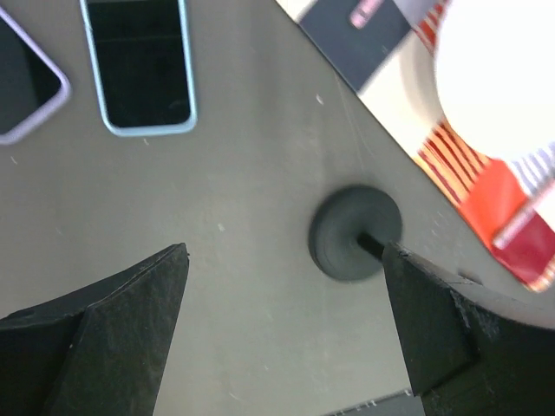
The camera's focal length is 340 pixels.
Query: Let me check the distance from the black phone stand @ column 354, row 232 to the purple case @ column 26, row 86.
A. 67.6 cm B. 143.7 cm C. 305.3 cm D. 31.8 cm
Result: D
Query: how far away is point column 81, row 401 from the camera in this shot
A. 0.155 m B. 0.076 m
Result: B
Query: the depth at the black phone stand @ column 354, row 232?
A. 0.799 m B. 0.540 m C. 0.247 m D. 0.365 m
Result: D
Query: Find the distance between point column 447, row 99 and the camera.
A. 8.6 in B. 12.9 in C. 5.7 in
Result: B
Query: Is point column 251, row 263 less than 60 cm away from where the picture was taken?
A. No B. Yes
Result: B
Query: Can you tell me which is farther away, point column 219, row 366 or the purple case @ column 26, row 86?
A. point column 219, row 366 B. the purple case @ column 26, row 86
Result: A
